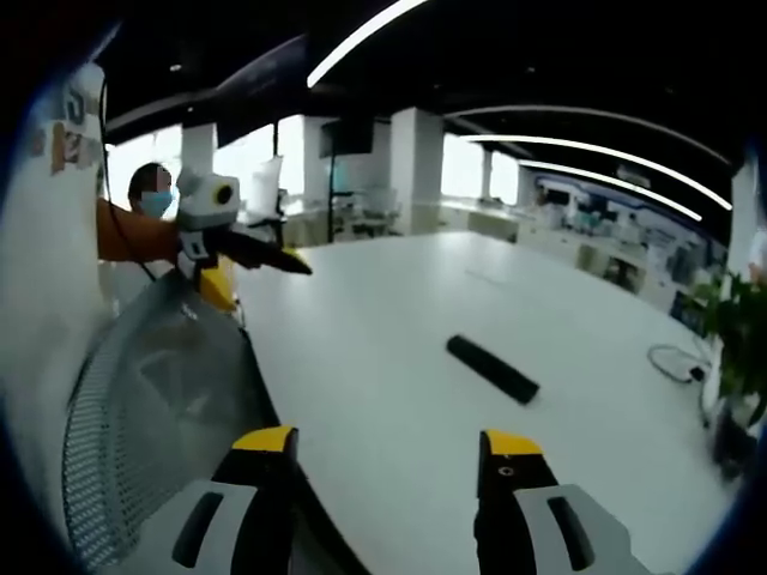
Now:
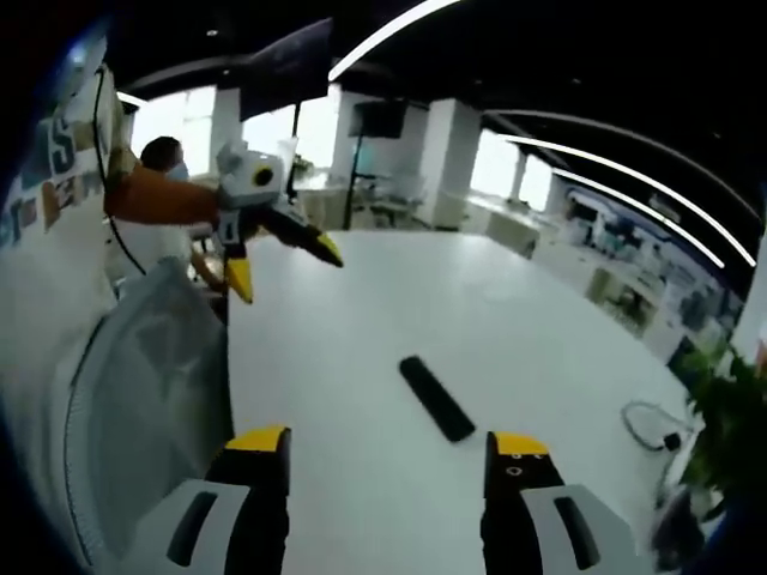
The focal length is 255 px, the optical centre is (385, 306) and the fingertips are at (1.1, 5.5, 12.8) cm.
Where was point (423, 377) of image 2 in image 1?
[474, 352]
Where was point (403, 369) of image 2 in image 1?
[451, 348]
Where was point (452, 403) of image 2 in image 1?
[510, 369]
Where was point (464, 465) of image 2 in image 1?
[538, 421]
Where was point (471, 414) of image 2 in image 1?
[530, 376]
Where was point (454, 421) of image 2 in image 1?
[517, 384]
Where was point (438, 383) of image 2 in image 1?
[489, 355]
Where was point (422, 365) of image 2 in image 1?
[468, 342]
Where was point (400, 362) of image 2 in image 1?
[446, 342]
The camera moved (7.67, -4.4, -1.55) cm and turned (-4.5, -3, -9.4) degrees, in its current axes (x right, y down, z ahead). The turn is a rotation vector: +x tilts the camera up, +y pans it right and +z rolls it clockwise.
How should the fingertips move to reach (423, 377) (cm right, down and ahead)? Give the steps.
In image 1: (474, 352)
Lens distortion: small
With the camera's turn undone = (474, 352) rotated by (4.5, 3, 9.4) degrees = (481, 347)
Disparity in x = 481 - 423 = 58 px
Pixels from centre = 481 - 385 = 96 px
Depth = (focal length * move right - pixels from centre * move ahead) / disparity = (255 * 7.67 - 96 * (-1.55)) / 58 = (1955.85 - (-148.8)) / 58 = 2104.65 / 58 = 36.3 cm
Right of the camera ~ 5.7 cm
Down from the camera ~ 10.6 cm
Offset = (right, down, depth) - fingertips = (5.7, 10.6, 36.3) - (1.1, 5.5, 12.8) = (4.6, 5.1, 23.5) cm
Would the fingertips close on that exact spot? no
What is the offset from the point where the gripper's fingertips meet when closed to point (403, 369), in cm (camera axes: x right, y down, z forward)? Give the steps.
In image 1: (451, 348)
Lens distortion: small
With the camera's turn undone = (451, 348) rotated by (4.5, 3, 9.4) degrees = (458, 339)
Disparity in x = 458 - 403 = 55 px
Pixels from centre = 458 - 385 = 73 px
Depth = (focal length * move right - pixels from centre * move ahead) / disparity = (255 * 7.67 - 73 * (-1.55)) / 55 = (1955.85 - (-113.15)) / 55 = 2069 / 55 = 37.6 cm
Right of the camera ~ 2.7 cm
Down from the camera ~ 9.6 cm
Offset = (right, down, depth) - fingertips = (2.7, 9.6, 37.6) - (1.1, 5.5, 12.8) = (1.6, 4.1, 24.8) cm
Would the fingertips close on that exact spot? no
